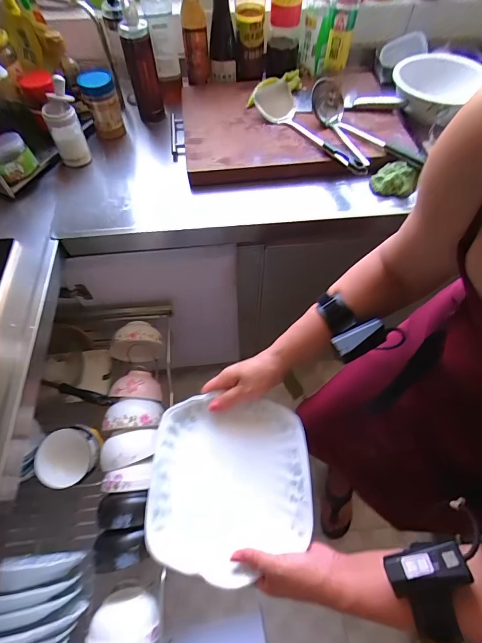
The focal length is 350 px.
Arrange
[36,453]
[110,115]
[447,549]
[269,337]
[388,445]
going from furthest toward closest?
[269,337], [110,115], [36,453], [388,445], [447,549]

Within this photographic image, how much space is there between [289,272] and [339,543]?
0.838 m

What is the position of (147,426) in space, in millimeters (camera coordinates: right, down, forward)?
(-197, 223, 744)

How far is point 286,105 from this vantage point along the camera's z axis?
0.797 meters

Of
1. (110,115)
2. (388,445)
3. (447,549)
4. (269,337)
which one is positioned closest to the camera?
(447,549)

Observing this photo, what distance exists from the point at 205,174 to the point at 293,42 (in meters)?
0.424

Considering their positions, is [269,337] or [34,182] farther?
[269,337]

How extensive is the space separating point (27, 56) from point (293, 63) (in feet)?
2.001

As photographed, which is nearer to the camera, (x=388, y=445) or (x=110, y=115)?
(x=388, y=445)

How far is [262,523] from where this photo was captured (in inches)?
17.18

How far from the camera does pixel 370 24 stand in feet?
2.823

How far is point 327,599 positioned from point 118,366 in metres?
0.690

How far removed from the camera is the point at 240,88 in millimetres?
856

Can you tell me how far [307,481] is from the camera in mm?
449

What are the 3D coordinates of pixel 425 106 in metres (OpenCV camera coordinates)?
(0.412, -0.479, 0.785)

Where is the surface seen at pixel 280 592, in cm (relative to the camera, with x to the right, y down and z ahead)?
(4.3, 29.2, 37.9)

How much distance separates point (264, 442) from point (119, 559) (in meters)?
0.368

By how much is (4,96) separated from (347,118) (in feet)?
2.416

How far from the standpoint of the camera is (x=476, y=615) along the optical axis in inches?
12.17

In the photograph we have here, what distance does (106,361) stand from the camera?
2.956 feet

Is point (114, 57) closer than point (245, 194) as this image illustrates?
No

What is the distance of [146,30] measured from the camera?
73.0 cm

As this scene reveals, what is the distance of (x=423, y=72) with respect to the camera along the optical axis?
2.679 feet
